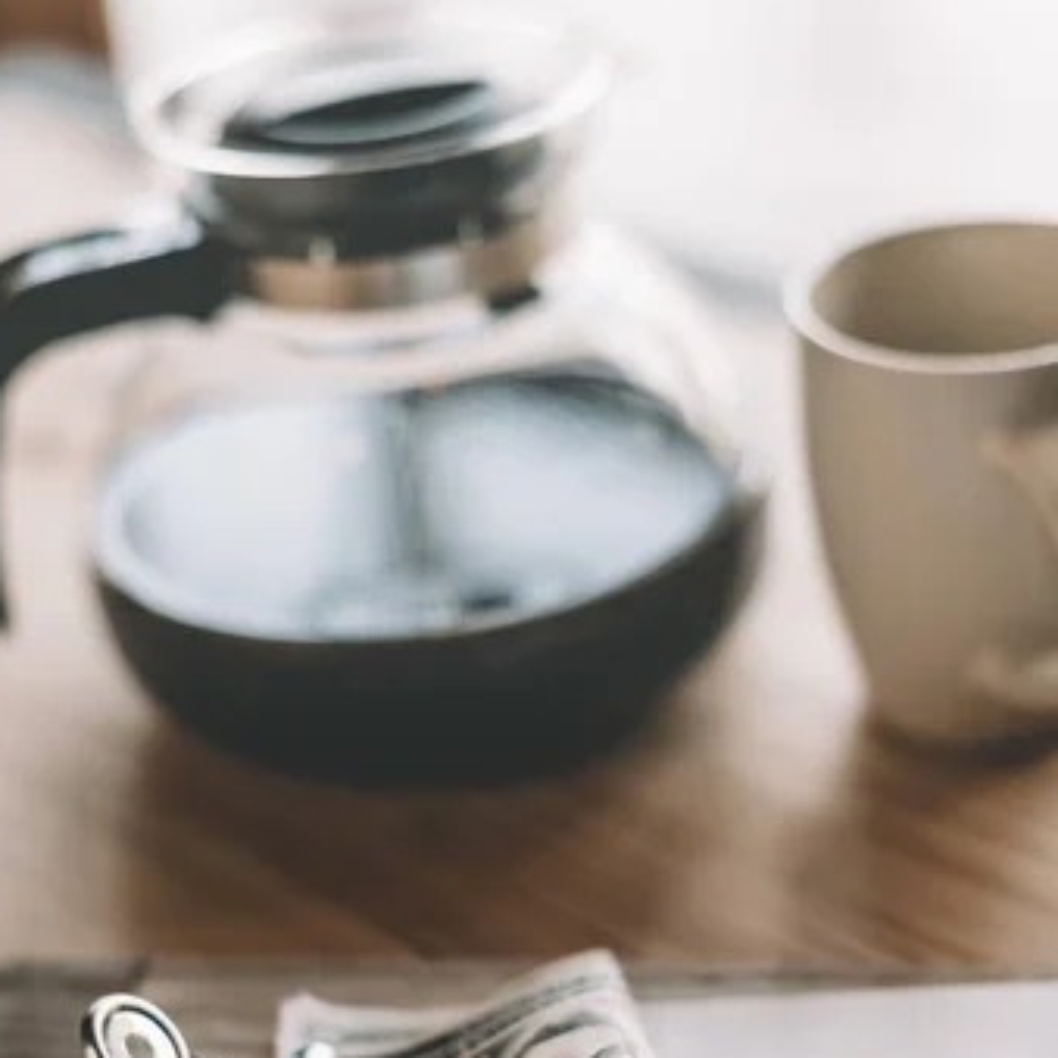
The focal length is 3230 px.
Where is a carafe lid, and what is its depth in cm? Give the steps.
Location: (376, 132)
Edge pixels: (157, 151), (600, 95)
Span in the image = √((600 − 157)² + (151 − 95)²) = 447 px
True span ≈ 8.9 cm
Depth = focal length × true span / span in the image = 3230 × 8.9 / 447 = 64.3 cm
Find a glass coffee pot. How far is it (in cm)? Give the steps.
Location: (388, 410)
Edge pixels: (226, 48), (544, 766)
Span in the image = √((544 − 226)² + (766 − 48)²) = 785 px
True span ≈ 16.2 cm
Depth = focal length × true span / span in the image = 3230 × 16.2 / 785 = 66.7 cm
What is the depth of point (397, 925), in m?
0.645
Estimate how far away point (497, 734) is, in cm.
66.0
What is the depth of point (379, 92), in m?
0.652
